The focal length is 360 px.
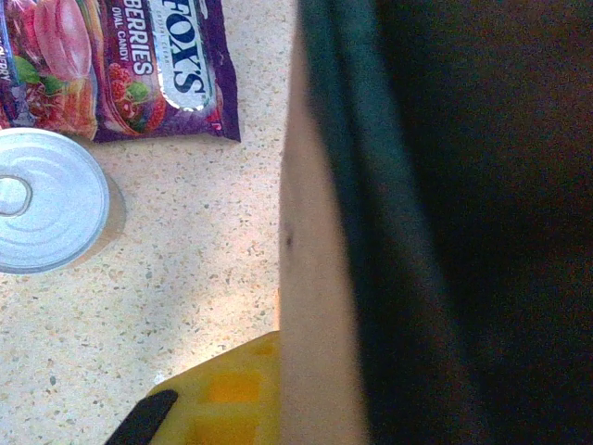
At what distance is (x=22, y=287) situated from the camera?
227 millimetres

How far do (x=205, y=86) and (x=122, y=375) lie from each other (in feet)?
0.67

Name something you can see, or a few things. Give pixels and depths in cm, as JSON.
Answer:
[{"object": "silver can", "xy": [47, 199], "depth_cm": 18.4}, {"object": "purple snack packet", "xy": [157, 65], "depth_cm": 23.3}]

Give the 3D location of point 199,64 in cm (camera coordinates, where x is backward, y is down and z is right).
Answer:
(-24.8, -10.9, -6.7)

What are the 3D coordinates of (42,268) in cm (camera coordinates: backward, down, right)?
(-18.1, 2.3, -12.9)

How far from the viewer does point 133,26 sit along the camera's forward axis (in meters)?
0.23

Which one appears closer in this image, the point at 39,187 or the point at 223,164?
the point at 39,187

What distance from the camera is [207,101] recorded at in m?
0.25

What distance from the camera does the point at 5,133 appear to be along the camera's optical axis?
180 mm

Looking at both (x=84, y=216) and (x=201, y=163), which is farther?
(x=201, y=163)

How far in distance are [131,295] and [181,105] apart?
133 millimetres

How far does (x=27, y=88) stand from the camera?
8.75 inches

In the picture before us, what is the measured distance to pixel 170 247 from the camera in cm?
25.6

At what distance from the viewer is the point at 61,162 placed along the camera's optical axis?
187 mm

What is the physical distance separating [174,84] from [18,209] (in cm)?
11.8

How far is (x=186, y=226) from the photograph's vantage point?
261 millimetres

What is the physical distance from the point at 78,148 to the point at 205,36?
0.13 m
